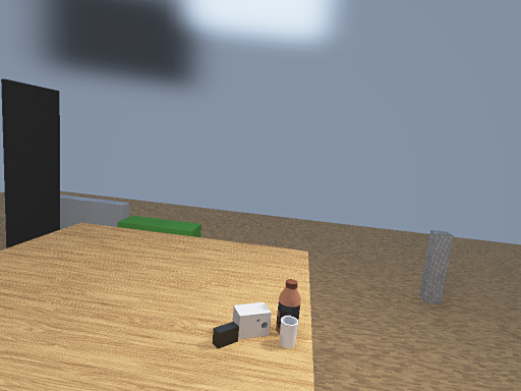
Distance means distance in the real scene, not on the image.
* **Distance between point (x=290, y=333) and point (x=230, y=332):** 5.4 inches
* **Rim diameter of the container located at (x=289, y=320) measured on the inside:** 1.4 inches
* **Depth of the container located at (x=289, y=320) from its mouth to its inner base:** 2.2 inches
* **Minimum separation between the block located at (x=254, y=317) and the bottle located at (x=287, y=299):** 1.0 inches
